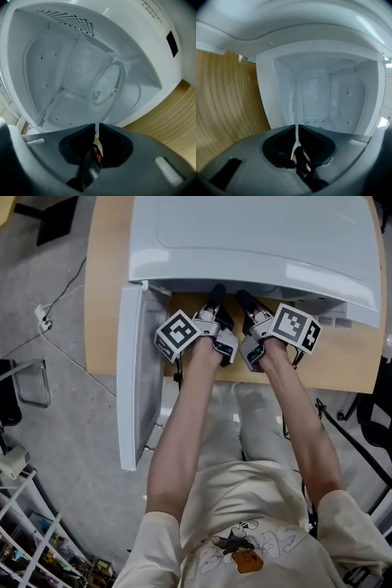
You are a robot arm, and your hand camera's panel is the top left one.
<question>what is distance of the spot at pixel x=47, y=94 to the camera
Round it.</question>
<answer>~20 centimetres</answer>
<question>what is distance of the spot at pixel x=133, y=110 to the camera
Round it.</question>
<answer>~8 centimetres</answer>
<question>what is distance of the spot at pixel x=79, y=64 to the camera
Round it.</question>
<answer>~27 centimetres</answer>
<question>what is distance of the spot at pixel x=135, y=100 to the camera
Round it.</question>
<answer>~8 centimetres</answer>
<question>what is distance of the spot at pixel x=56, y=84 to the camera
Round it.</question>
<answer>~24 centimetres</answer>
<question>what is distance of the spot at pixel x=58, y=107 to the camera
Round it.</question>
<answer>~24 centimetres</answer>
